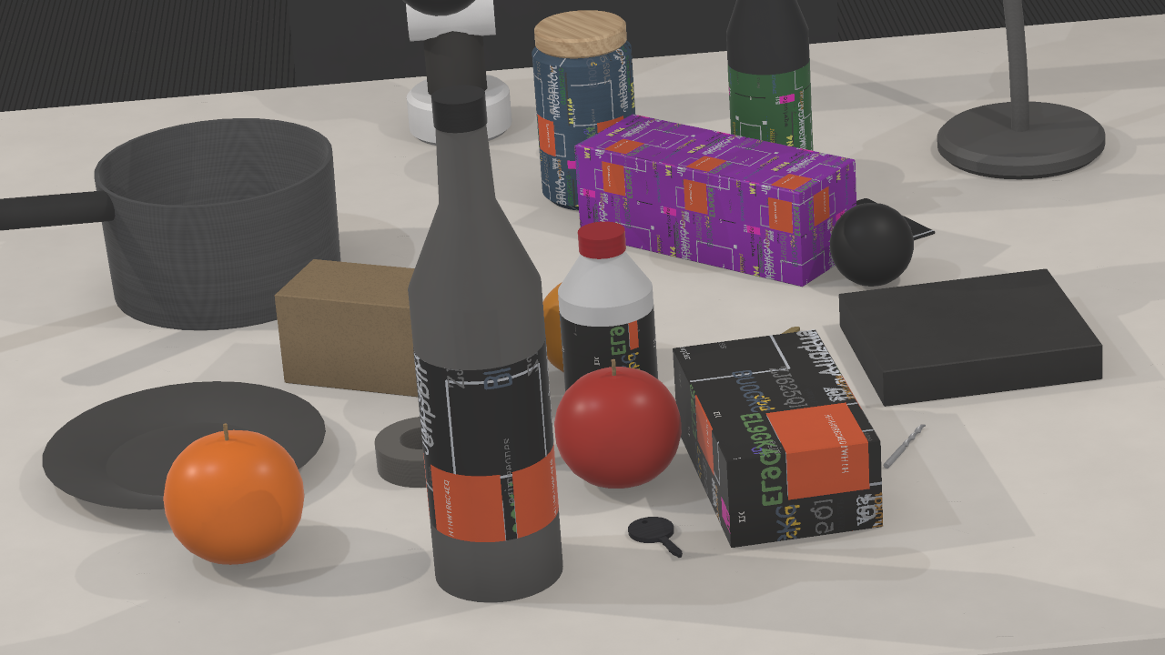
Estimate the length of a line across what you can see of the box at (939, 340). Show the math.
Actual size: about 15.2 cm
Endpoints: (854, 351), (1085, 322)
Size in pixels = sqrt((1085 - 854)^2 + (351 - 322)^2) = 233 px
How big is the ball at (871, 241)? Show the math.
Actual size: about 5.7 cm
Endpoints: (871, 203), (871, 286)
Size in pixels = 286 - 203 = 83 px
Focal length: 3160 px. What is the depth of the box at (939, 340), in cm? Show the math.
Depth = focal length * actual size / size in pixels = 3160 * 15.2 / 233 = 206.1 cm
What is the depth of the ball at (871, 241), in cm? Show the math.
Depth = focal length * actual size / size in pixels = 3160 * 5.7 / 83 = 217.0 cm
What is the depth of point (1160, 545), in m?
1.851
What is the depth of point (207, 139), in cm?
233.3
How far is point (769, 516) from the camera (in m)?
1.877
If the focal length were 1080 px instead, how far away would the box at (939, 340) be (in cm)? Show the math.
Depth = focal length * actual size / size in pixels = 1080 * 15.2 / 233 = 70.5 cm
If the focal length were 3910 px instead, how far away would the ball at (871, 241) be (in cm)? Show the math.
Depth = focal length * actual size / size in pixels = 3910 * 5.7 / 83 = 268.5 cm
